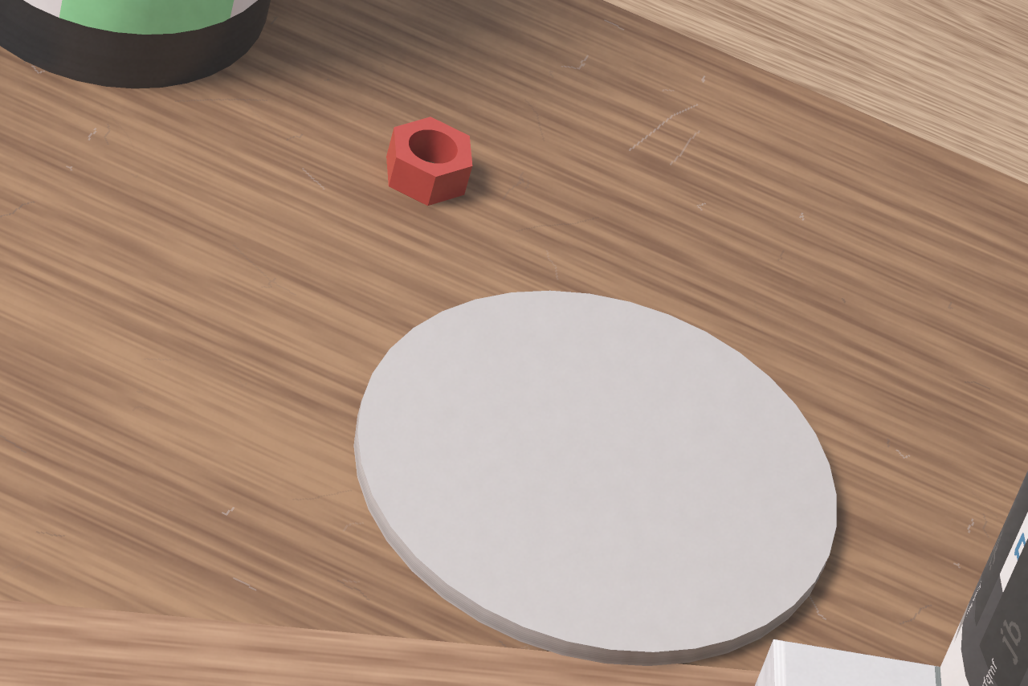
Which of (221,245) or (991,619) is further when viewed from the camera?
(221,245)

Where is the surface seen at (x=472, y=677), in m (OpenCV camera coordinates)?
(-0.008, 0.061, 0.722)

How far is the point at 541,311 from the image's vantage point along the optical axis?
790 mm

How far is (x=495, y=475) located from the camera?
0.76 metres

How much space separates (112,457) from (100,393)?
0.02 m

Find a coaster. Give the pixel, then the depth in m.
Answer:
(595, 478), 0.760 m

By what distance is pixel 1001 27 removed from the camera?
2046mm

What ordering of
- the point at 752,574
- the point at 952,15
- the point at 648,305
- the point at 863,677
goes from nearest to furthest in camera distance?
the point at 863,677, the point at 752,574, the point at 648,305, the point at 952,15

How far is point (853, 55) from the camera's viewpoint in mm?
2003

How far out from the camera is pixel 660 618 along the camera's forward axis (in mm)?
737

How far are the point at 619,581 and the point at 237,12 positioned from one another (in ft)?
0.52

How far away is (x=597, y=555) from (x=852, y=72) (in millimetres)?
1269

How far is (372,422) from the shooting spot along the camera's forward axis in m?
0.76

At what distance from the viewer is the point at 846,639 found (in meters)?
0.75

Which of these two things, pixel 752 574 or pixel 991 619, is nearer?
pixel 991 619

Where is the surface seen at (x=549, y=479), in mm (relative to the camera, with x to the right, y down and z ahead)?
(7, 26, 757)

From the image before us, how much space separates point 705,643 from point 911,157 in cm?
16.3

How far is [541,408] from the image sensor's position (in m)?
0.77
